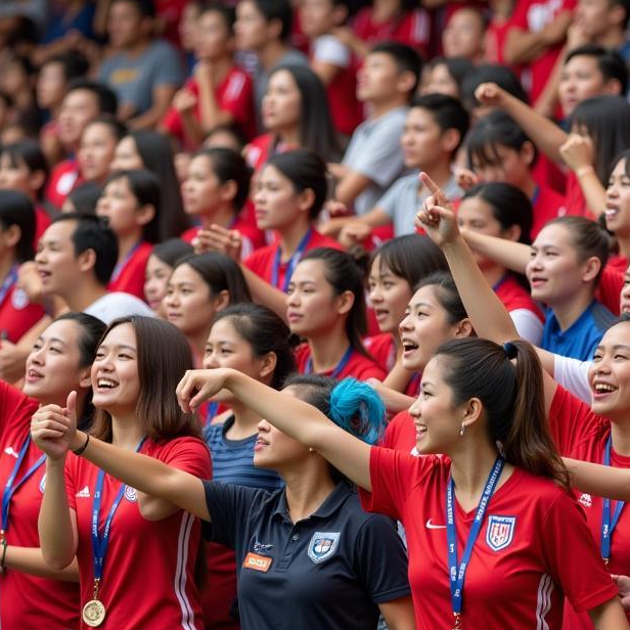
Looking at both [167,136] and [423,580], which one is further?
[167,136]

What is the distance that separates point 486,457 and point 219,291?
363cm

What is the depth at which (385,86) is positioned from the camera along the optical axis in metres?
17.6

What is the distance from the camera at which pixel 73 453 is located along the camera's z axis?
1039 cm

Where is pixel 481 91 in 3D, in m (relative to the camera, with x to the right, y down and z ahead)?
(0.58, -0.78, 12.78)

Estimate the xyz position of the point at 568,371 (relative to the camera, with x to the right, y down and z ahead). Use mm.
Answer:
(726, 163, 10452)

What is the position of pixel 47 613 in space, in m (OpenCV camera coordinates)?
(-0.80, 0.89, 10.94)

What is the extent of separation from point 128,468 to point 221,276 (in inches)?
115

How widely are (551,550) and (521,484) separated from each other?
22cm

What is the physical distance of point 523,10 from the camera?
19.5 metres

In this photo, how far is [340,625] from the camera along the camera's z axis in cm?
954

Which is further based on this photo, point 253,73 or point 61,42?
point 61,42

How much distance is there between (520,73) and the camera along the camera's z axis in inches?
755

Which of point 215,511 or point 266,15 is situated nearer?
point 215,511

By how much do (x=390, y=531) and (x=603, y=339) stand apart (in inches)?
30.1

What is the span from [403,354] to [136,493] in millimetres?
987

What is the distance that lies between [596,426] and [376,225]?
19.1 feet

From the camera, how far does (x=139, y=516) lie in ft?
33.3

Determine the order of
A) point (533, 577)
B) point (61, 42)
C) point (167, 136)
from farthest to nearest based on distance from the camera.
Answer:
point (61, 42)
point (167, 136)
point (533, 577)

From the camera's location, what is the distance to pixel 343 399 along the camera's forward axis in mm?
9873

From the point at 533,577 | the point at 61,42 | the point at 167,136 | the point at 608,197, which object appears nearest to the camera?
the point at 533,577

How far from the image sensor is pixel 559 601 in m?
8.88

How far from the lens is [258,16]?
2023 centimetres
